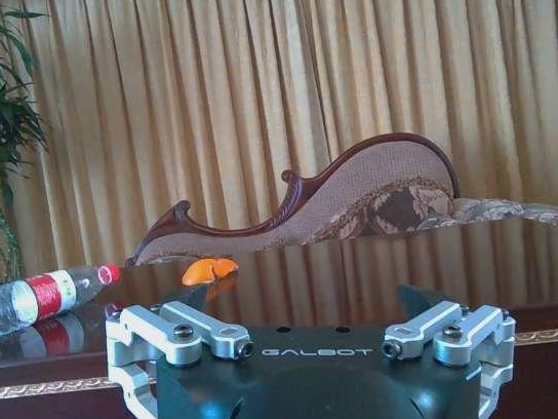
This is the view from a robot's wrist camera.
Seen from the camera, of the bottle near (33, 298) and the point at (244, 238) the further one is the point at (244, 238).
